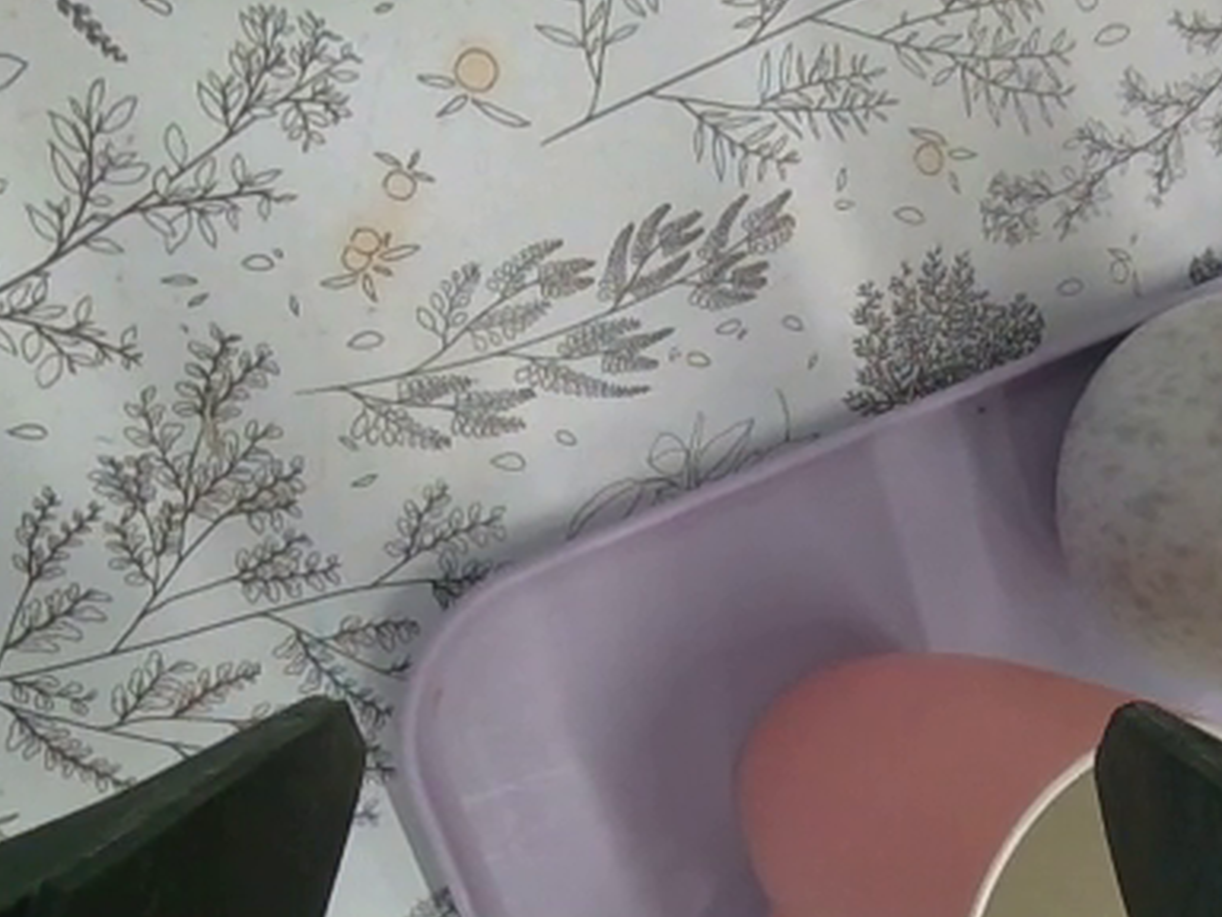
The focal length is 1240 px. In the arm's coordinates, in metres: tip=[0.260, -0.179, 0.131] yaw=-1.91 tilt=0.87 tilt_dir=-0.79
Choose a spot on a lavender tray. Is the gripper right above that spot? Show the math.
Lavender tray: pixel (590, 695)
Going straight down, the gripper lands at: (479, 601)
Offset right in the picture: about 0.026 m
Offset up in the picture: about -0.023 m
Picture right, in the arm's axes = (cos(yaw), sin(yaw)) = (cos(-1.91), sin(-1.91)) = (-0.333, -0.943)
Picture up, in the arm's axes = (-sin(yaw), cos(yaw)) = (0.943, -0.333)
Move = offset right * picture right + offset up * picture up = 0.026 * (-0.333, -0.943) + (-0.023) * (0.943, -0.333) = (-0.030, -0.017) m
Goal = tip + move = (0.260, -0.179) + (-0.030, -0.017) = (0.230, -0.196) m
Length of the move = sqrt((-0.030)^2 + (-0.017)^2) = 0.034 m
Lined up (within 0.02 m)? 0.034 >= 0.02, so no
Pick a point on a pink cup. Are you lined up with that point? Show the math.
Pink cup: pixel (921, 807)
Going straight down, the gripper lands at: (479, 601)
Offset right in the picture: about 0.057 m
Offset up in the picture: about -0.029 m
Picture right, in the arm's axes = (cos(yaw), sin(yaw)) = (cos(-1.91), sin(-1.91)) = (-0.333, -0.943)
Picture up, in the arm's axes = (-sin(yaw), cos(yaw)) = (0.943, -0.333)
Move = offset right * picture right + offset up * picture up = 0.057 * (-0.333, -0.943) + (-0.029) * (0.943, -0.333) = (-0.046, -0.044) m
Goal = tip + move = (0.260, -0.179) + (-0.046, -0.044) = (0.214, -0.223) m
Length of the move = sqrt((-0.046)^2 + (-0.044)^2) = 0.064 m
Lined up (within 0.02 m)? 0.064 >= 0.02, so no
